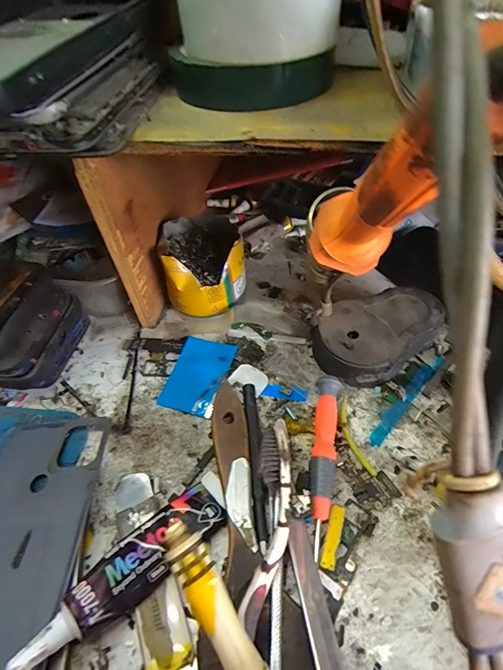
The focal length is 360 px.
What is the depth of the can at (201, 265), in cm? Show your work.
Endpoints: (203, 213), (203, 317)
Real size ≈ 8.2 cm
Apparent size = 317 - 213 = 104 px
Depth = focal length × real size / apparent size = 360 × 8.2 / 104 = 28.4 cm
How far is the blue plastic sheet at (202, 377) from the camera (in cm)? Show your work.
Endpoints: (211, 341), (180, 412)
Real size ≈ 5.5 cm
Apparent size = √((211 - 180)² + (412 - 341)²) = 77 px
Depth = focal length × real size / apparent size = 360 × 5.5 / 77 = 25.7 cm
